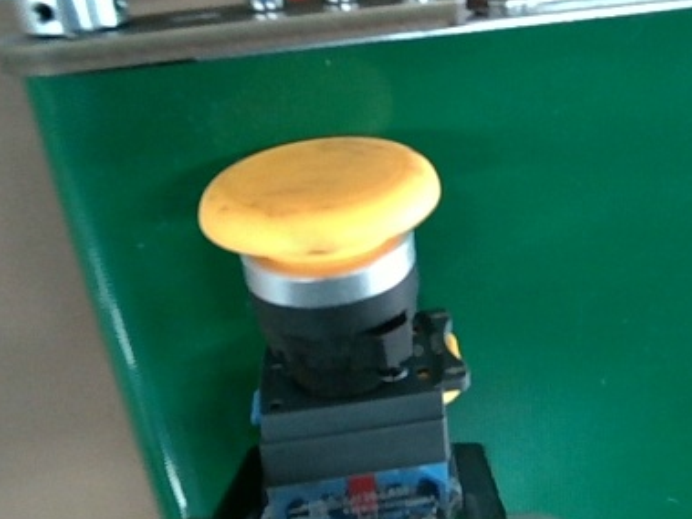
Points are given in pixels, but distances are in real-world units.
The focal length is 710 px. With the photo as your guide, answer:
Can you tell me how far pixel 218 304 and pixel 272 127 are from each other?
39mm

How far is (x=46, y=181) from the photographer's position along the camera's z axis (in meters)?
0.200

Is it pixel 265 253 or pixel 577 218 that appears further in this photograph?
pixel 577 218

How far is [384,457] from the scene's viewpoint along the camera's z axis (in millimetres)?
128

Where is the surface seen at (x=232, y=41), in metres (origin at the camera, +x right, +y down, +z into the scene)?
(-0.020, -0.038, 0.124)

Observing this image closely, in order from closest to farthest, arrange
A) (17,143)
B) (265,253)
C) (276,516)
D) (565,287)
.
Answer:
(265,253) < (276,516) < (565,287) < (17,143)

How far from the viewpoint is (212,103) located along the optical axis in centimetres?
12.8

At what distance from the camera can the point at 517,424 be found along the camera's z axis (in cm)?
17.1

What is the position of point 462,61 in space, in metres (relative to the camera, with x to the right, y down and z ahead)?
(0.022, -0.037, 0.129)

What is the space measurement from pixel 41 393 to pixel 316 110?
0.493ft

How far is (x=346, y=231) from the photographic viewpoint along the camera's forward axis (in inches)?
4.30

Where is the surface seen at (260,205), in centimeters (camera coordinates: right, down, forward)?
(-1.3, -0.9, 11.2)

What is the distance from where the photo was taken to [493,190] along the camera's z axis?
0.468 feet

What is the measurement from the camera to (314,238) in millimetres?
109

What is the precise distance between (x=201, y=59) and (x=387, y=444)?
75mm

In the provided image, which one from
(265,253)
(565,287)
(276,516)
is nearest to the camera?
(265,253)

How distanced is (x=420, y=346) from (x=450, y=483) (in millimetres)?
26

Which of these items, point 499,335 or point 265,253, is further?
point 499,335

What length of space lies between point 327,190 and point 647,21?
0.239 feet

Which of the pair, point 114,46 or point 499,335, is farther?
point 499,335

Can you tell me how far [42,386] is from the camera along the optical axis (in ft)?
0.753

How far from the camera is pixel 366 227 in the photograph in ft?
0.362

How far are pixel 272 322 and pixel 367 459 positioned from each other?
3.0cm
